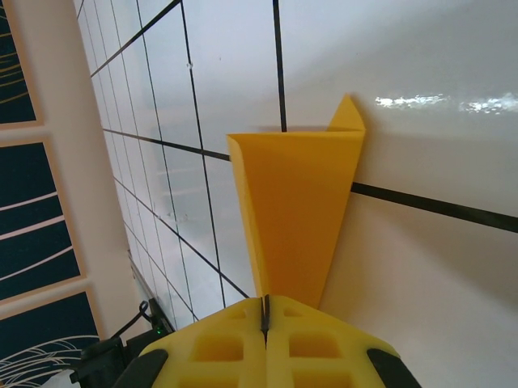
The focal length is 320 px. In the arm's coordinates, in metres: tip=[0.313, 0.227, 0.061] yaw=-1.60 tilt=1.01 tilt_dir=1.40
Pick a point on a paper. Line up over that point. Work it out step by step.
Paper: at (295, 203)
Spot straight below the gripper: (378, 264)
Offset right in the image ≈ -0.019 m
Offset up in the image ≈ 0.024 m
Image right, in the arm's axes = (cos(yaw), sin(yaw)) = (cos(-1.60), sin(-1.60)) = (-0.029, -1.000)
Image up, in the arm's axes = (-sin(yaw), cos(yaw)) = (1.000, -0.029)
Move = offset right * image right + offset up * image up = -0.019 * (-0.029, -1.000) + 0.024 * (1.000, -0.029) = (0.025, 0.018) m
Goal = tip + move = (0.313, 0.227) + (0.025, 0.018) = (0.338, 0.245) m
Length of the move = sqrt(0.025^2 + 0.018^2) = 0.031 m
Lined up already (within 0.02 m)? 0.031 >= 0.02, so no
